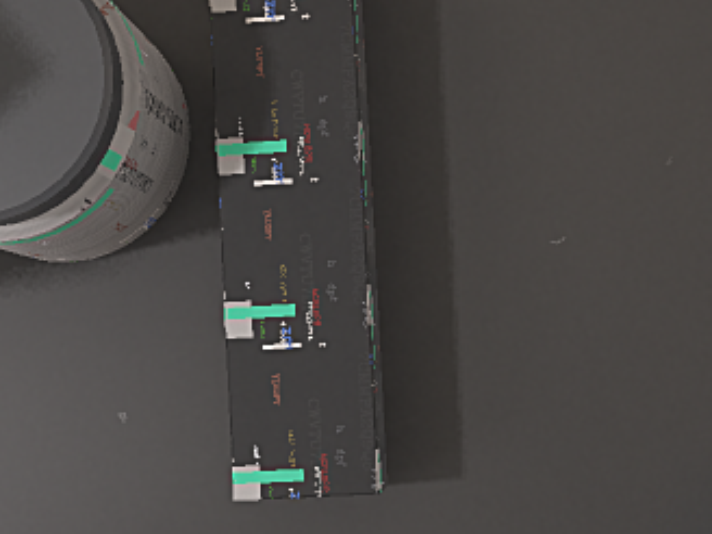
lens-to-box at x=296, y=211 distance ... 44.2 centimeters
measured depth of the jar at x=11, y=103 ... 39.3 centimeters
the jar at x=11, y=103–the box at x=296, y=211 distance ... 9.6 centimeters
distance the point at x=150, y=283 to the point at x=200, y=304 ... 1.9 centimeters
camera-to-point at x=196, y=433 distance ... 47.8 centimeters
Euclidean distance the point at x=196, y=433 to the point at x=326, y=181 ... 10.2 centimeters
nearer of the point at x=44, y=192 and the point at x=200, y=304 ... the point at x=44, y=192
